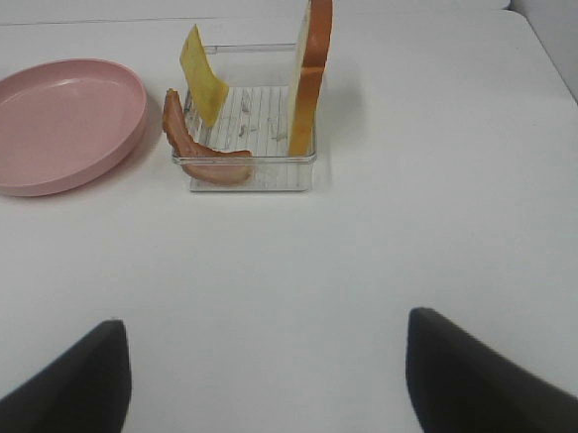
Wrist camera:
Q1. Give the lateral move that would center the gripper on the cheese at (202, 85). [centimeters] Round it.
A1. left 5 centimeters

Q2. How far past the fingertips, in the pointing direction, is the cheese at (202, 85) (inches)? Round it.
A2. 18 inches

